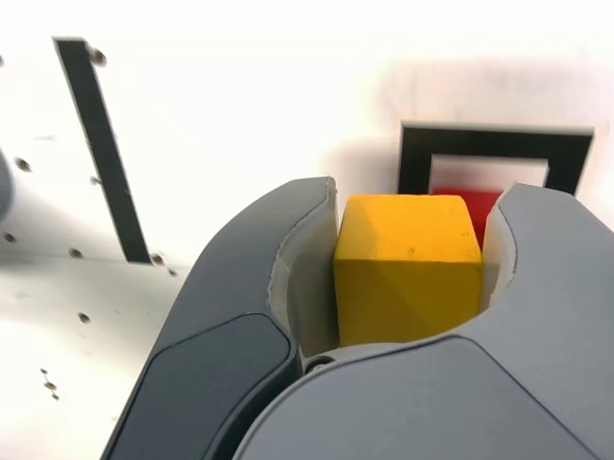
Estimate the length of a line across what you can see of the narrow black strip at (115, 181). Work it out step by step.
Real size ≈ 14.8 cm
Edges: (69, 39), (141, 262)
Apparent size = sqrt((141 - 69)^2 + (262 - 39)^2) = 234 px
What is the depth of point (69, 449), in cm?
45.1
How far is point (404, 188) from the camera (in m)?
0.239
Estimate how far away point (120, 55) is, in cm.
22.3
